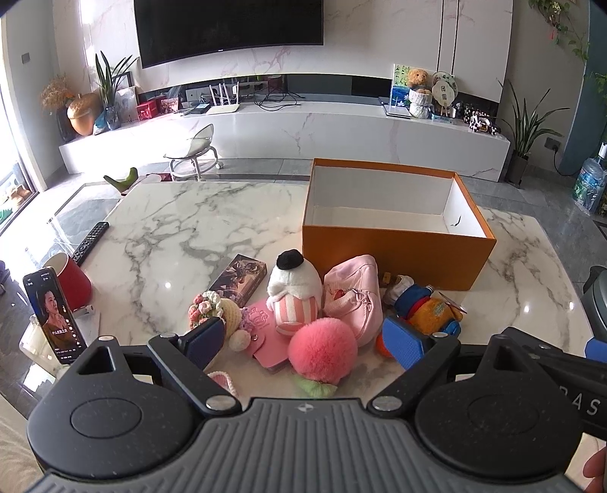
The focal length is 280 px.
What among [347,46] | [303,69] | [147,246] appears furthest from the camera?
[303,69]

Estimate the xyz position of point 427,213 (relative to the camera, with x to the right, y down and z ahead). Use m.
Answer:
(0.270, -0.088, 0.578)

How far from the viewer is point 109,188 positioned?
1.601 meters

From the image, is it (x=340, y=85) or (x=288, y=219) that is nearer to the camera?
(x=288, y=219)

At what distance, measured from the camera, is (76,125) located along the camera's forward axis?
1.507 meters

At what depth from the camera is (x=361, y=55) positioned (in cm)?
135.2

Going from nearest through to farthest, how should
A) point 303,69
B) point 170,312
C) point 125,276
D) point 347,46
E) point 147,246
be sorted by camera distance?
1. point 170,312
2. point 125,276
3. point 147,246
4. point 347,46
5. point 303,69

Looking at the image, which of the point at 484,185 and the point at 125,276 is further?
the point at 484,185

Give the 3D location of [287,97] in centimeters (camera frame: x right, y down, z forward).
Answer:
(-11.2, -100.5, 162.7)

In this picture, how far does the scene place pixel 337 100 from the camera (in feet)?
5.219

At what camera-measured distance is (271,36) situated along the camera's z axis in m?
1.233

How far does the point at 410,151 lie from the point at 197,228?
137.5 centimetres

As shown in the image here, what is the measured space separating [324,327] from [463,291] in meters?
0.282

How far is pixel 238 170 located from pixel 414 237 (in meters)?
1.401

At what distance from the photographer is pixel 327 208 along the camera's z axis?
1.941 feet

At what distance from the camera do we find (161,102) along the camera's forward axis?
64.59 inches

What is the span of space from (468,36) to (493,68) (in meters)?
0.271

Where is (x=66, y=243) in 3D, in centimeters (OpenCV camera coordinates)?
(-136.8, -5.8, 119.7)

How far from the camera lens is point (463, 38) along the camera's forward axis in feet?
3.683

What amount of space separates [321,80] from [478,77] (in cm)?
102.2

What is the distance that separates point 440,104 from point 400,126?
1.061 ft

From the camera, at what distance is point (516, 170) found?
1432 mm
